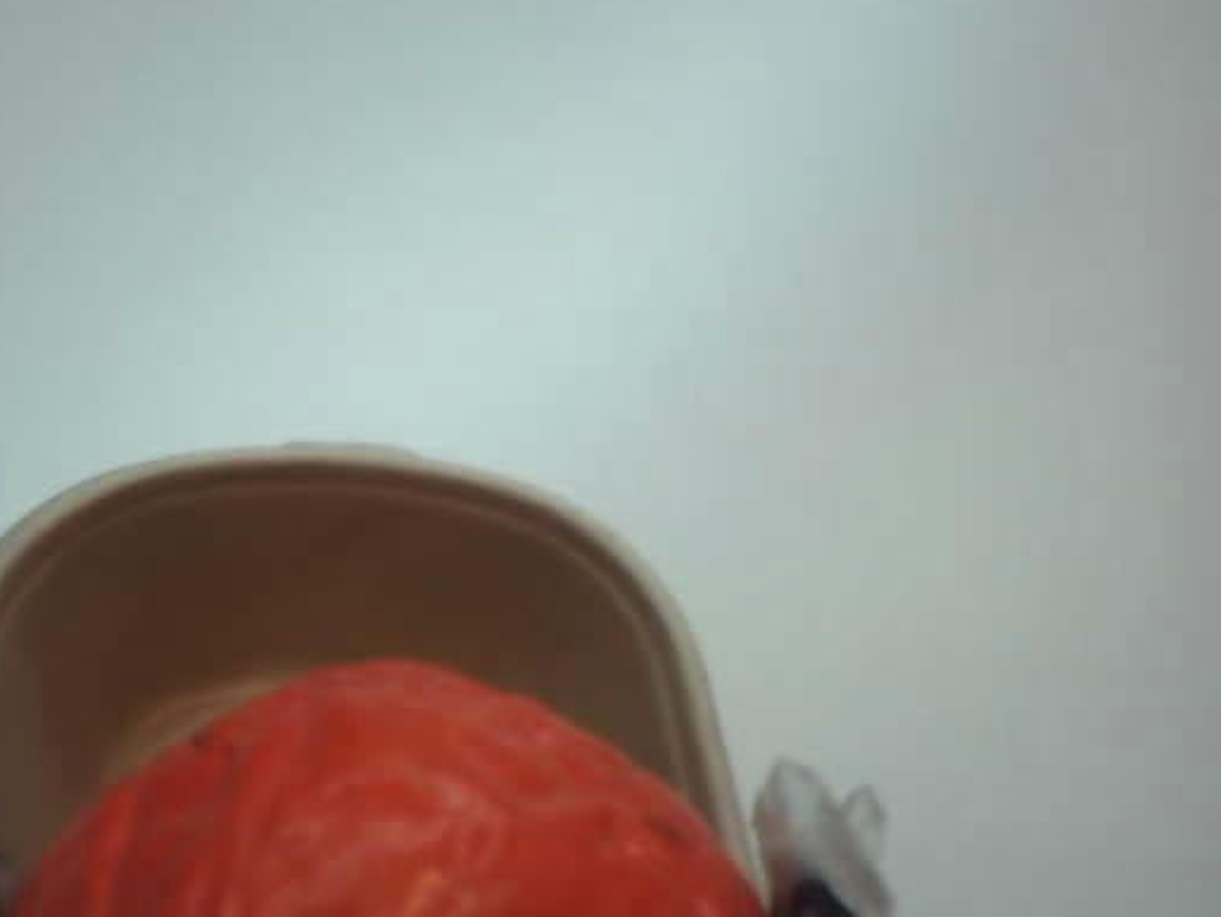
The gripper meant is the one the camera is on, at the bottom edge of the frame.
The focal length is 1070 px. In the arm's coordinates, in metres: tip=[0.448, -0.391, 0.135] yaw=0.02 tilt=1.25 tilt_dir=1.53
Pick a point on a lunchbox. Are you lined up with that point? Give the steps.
Lunchbox: at (295, 535)
Spot straight below the gripper: (375, 895)
Gap right in the image ~ -0.013 m
Gap up in the image ~ 0.078 m
Image right, in the arm's axes = (cos(yaw), sin(yaw)) = (cos(0.02), sin(0.02)) = (1.000, 0.020)
Image up, in the arm's axes = (-sin(yaw), cos(yaw)) = (-0.020, 1.000)
Move = gap right * image right + gap up * image up = -0.013 * (1.000, 0.020) + 0.078 * (-0.020, 1.000) = (-0.015, 0.078) m
Goal = tip + move = (0.448, -0.391) + (-0.015, 0.078) = (0.433, -0.313) m
Length of the move = sqrt((-0.015)**2 + 0.078**2) = 0.079 m
Lined up (within 0.02 m)? 0.079 >= 0.02, so no
